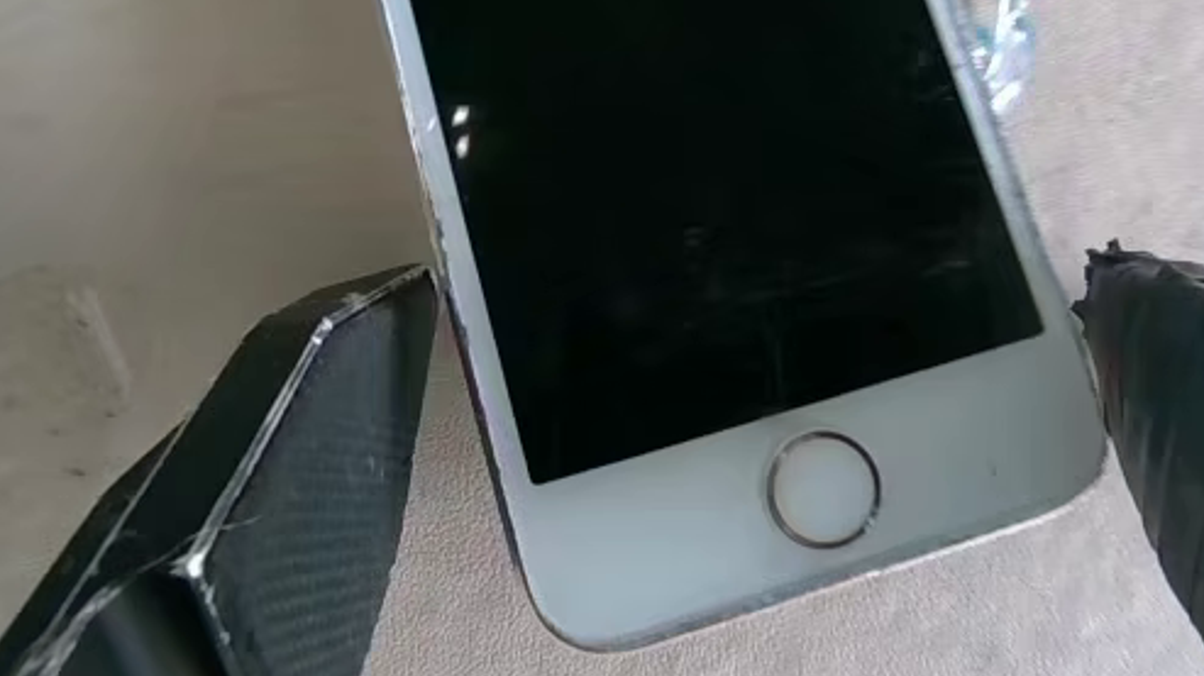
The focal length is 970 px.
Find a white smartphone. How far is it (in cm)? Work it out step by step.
Position in the image: (772, 355)
Edge pixels: (416, 153), (953, 16)
Span in the image = √((953 − 416)² + (153 − 16)²) = 554 px
True span ≈ 5.5 cm
Depth = focal length × true span / span in the image = 970 × 5.5 / 554 = 9.6 cm
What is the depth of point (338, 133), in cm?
10.5
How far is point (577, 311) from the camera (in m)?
0.089
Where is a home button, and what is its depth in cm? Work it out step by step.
Position in the image: (821, 479)
Edge pixels: (781, 449), (864, 531)
Span in the image = √((864 − 781)² + (531 − 449)²) = 117 px
True span ≈ 1.0 cm
Depth = focal length × true span / span in the image = 970 × 1.0 / 117 = 8.3 cm
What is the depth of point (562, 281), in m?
0.090
